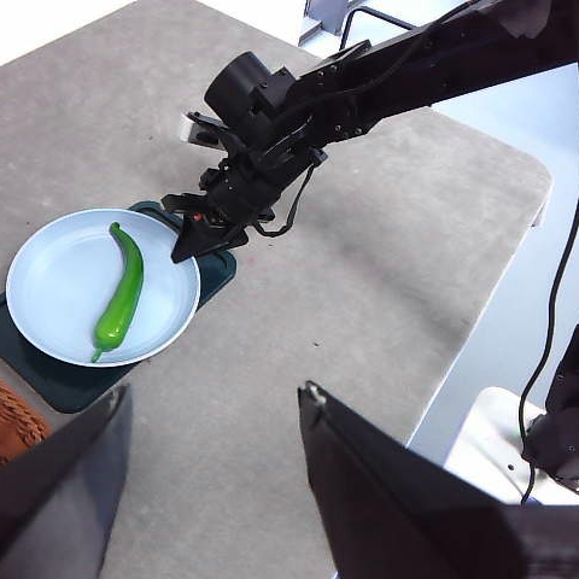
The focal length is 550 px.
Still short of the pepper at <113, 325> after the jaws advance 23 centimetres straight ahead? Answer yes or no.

yes

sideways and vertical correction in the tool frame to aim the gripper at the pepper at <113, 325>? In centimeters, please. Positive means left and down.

10.6, 15.8

